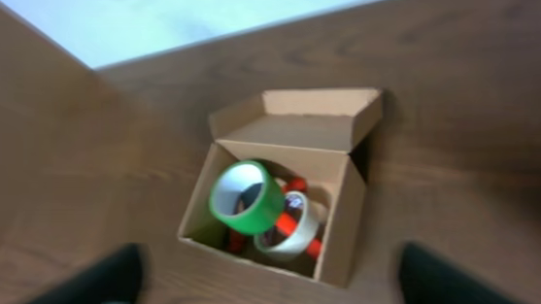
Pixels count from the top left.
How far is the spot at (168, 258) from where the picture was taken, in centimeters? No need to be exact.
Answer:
In this image, the depth of the spot at (168, 258) is roughly 51 centimeters.
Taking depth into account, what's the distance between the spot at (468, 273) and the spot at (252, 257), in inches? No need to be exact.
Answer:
The distance from the spot at (468, 273) to the spot at (252, 257) is 10 inches.
